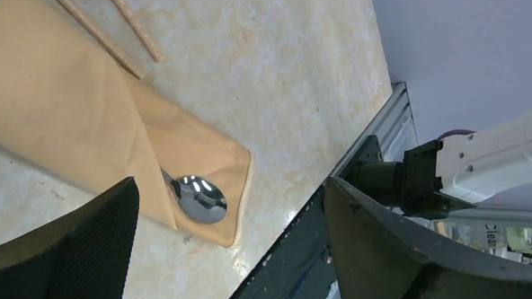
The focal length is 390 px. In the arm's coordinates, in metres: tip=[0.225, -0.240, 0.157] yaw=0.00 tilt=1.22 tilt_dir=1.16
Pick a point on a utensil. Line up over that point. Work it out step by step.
Utensil: pixel (200, 196)
Spot straight below the gripper: (62, 193)
Gap right in the image ≈ 0.099 m
Gap up in the image ≈ 0.000 m
Image right, in the arm's axes = (cos(yaw), sin(yaw)) = (cos(0.00), sin(0.00)) = (1.000, 0.000)
Image up, in the arm's axes = (-sin(yaw), cos(yaw)) = (0.000, 1.000)
Move = gap right * image right + gap up * image up = 0.099 * (1.000, 0.000) + 0.000 * (0.000, 1.000) = (0.099, 0.000) m
Target = tip + move = (0.225, -0.240) + (0.099, 0.000) = (0.324, -0.240) m
Length of the move = sqrt(0.099^2 + 0.000^2) = 0.099 m
Already lined up (within 0.02 m)? 0.099 >= 0.02, so no
